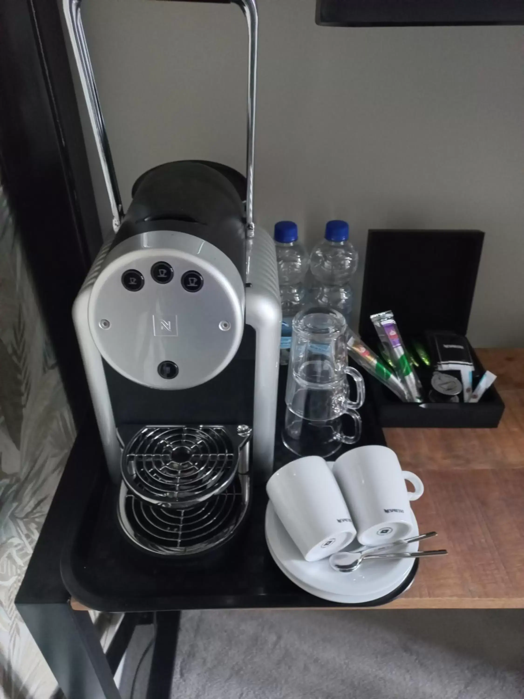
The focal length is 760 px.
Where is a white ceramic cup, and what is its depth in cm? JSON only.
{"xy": [311, 507], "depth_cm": 76.3}
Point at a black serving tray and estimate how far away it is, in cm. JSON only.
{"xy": [184, 584], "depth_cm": 78.5}
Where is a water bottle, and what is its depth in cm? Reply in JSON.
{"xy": [290, 279], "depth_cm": 106.9}
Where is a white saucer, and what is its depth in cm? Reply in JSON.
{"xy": [328, 577], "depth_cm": 76.8}
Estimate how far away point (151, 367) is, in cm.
73.3
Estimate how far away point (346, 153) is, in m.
0.99
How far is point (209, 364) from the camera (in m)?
0.73
